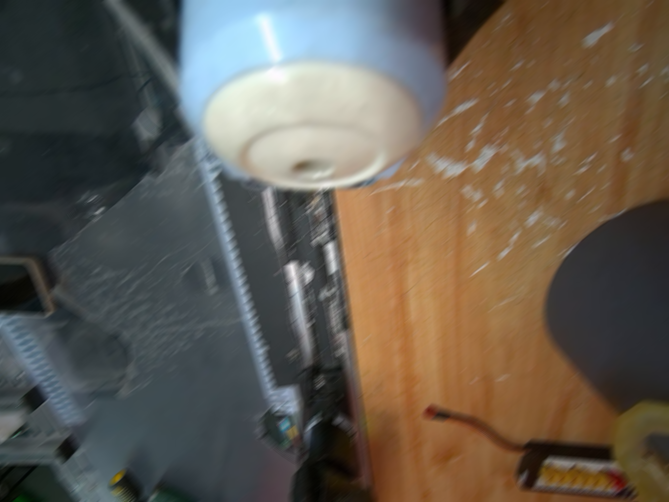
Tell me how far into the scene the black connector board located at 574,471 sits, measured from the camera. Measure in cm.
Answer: 39.5
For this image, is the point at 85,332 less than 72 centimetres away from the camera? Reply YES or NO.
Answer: YES
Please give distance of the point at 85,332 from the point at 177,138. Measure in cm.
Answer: 30.0
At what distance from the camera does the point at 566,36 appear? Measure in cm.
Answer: 25.0
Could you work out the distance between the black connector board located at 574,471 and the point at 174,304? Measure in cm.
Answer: 56.8
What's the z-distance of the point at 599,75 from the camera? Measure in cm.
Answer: 25.9
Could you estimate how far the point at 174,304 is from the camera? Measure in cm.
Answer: 34.6
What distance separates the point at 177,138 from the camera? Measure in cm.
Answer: 27.9
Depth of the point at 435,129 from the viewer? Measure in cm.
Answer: 27.4
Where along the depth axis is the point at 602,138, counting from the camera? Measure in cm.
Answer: 27.5
